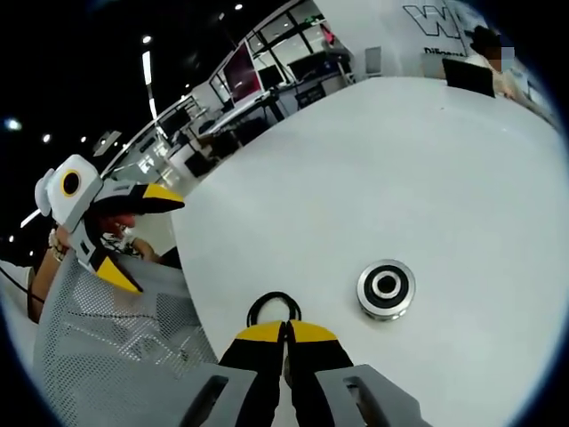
greater camera distance (the surface at (412, 251), the surface at (190, 198)): the surface at (190, 198)
spatial distance the surface at (174, 186) to the surface at (445, 191): 441.6cm
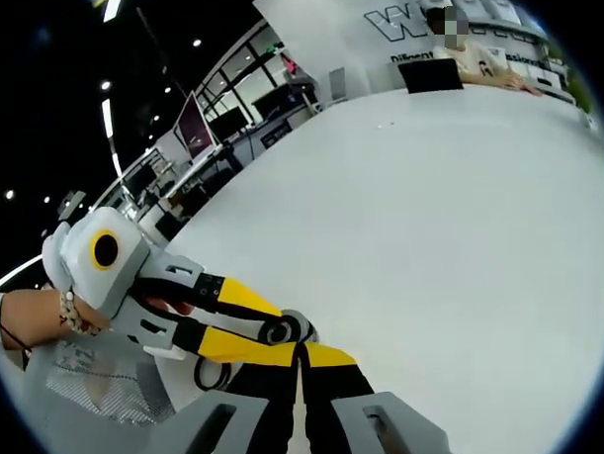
greater camera distance (the surface at (307, 234), the surface at (261, 77)): the surface at (261, 77)
spatial distance the surface at (307, 234) to the surface at (430, 258): 13.5cm
